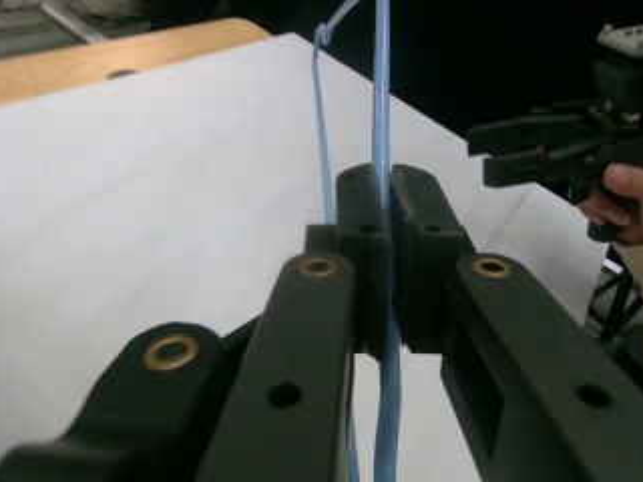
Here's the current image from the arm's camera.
- Would pixel (619, 107) be more than 10 cm from the camera in this shot?
- Yes.
- What's the range from the camera to pixel (17, 342)?
- 25.8 cm from the camera.
- Does pixel (236, 77) or pixel (161, 298) sit farther from the camera?
- Pixel (236, 77) sits farther back.
- please estimate depth for pixel (535, 211)
- Somewhere near 46.9 cm.
- Distance of pixel (23, 205) from the lens?
- That's 32.1 cm.
